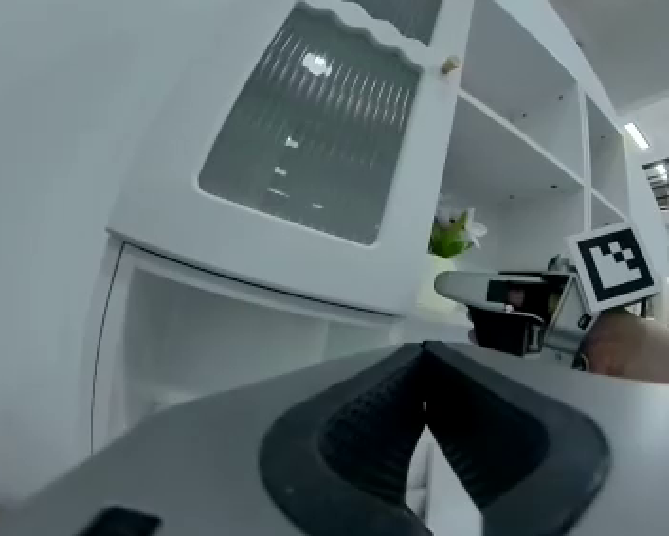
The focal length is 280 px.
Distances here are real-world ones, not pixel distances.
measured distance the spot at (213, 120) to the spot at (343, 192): 14 centimetres
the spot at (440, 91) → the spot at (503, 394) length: 36 centimetres
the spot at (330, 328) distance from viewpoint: 53 centimetres
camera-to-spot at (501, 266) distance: 63 centimetres
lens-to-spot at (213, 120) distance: 24 centimetres
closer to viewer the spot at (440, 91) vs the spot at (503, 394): the spot at (503, 394)
